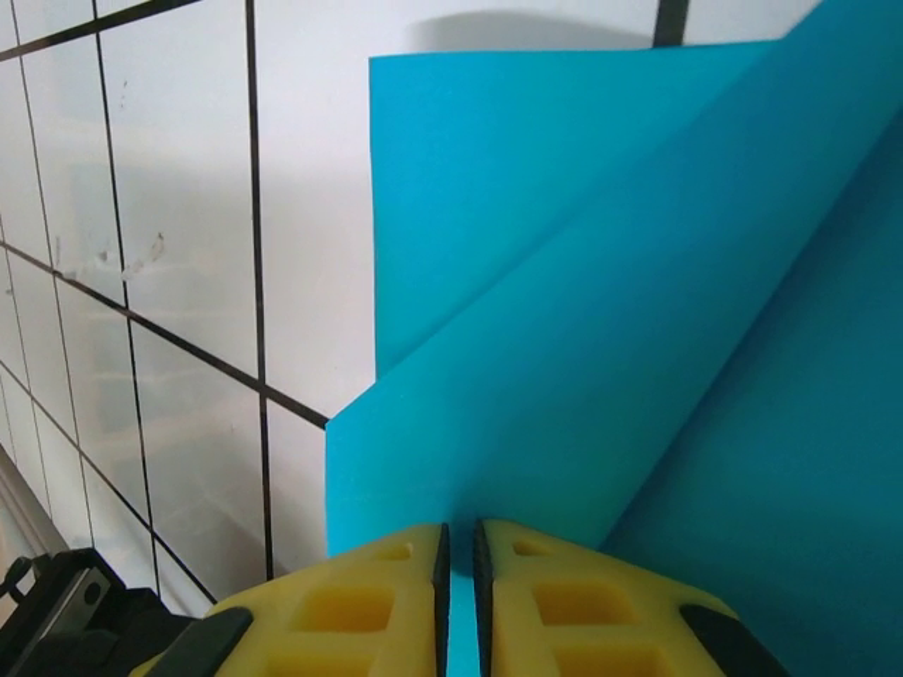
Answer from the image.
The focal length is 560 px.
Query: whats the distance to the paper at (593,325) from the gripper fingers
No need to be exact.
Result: Around 46 mm to the paper at (593,325).
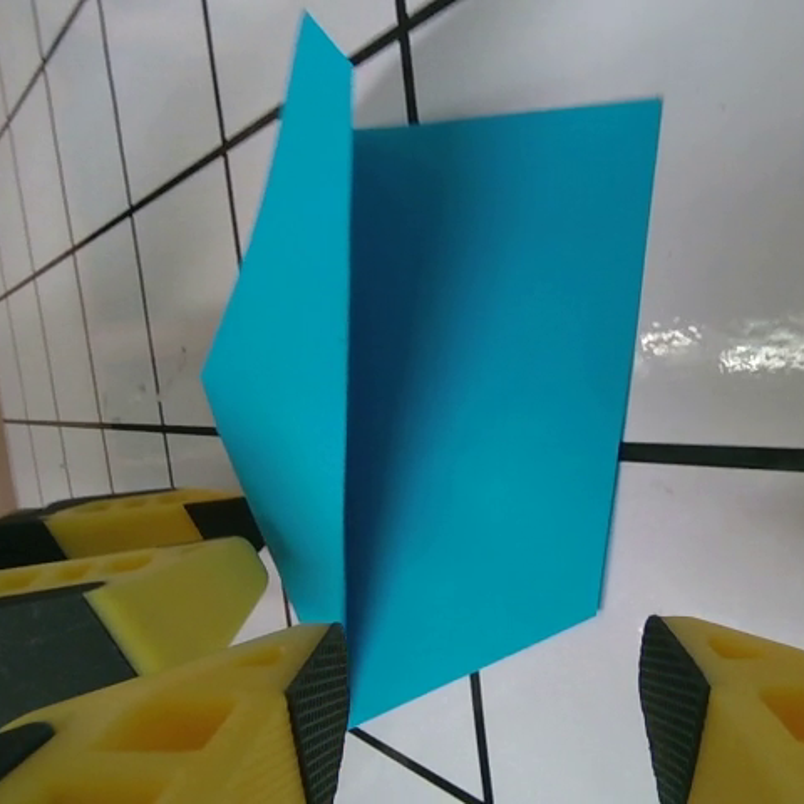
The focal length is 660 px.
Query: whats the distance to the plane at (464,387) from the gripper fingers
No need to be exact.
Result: Around 74 mm to the plane at (464,387).
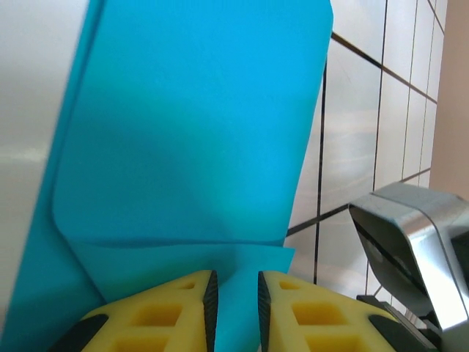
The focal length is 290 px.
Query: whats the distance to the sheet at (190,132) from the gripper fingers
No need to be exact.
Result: Around 50 mm to the sheet.
